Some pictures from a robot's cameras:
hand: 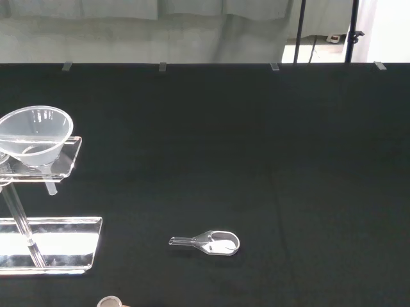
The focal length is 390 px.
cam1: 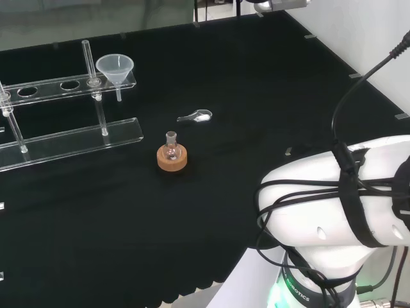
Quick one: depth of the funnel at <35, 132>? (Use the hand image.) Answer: around 19.4 inches
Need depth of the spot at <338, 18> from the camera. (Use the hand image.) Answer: around 78.7 inches
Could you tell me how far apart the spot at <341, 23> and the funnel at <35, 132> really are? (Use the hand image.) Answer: around 74.3 inches
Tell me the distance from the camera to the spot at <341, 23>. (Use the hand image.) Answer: around 79.5 inches
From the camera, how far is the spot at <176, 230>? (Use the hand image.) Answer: around 24.4 inches
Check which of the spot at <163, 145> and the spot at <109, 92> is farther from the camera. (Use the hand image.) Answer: the spot at <109, 92>
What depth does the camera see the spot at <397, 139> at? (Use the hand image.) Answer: around 31.8 inches
